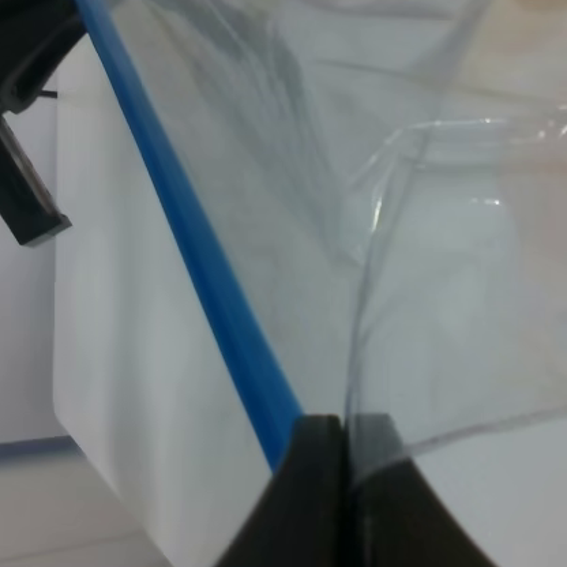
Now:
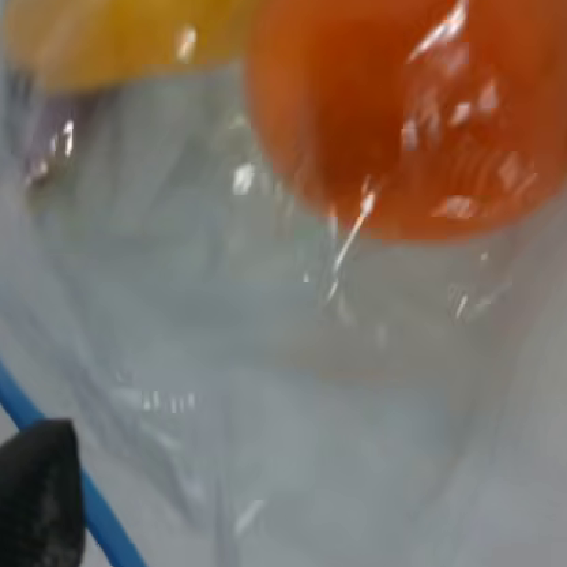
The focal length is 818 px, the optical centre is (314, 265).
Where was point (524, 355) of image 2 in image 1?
out of view
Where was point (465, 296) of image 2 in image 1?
out of view
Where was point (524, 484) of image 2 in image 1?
out of view
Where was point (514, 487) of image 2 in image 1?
out of view
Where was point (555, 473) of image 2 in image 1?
out of view
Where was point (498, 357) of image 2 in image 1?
out of view
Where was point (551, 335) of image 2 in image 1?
out of view
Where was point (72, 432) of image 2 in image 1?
on the gripper
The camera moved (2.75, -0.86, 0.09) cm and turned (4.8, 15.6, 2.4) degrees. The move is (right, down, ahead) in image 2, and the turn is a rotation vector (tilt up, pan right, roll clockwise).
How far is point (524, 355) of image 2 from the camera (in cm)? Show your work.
Same point in image 1: out of view, so can't triangulate
Depth by eye ≈ 21.9 cm
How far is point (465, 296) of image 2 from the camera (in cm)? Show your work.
Same point in image 1: out of view, so can't triangulate
Depth by eye ≈ 23.3 cm
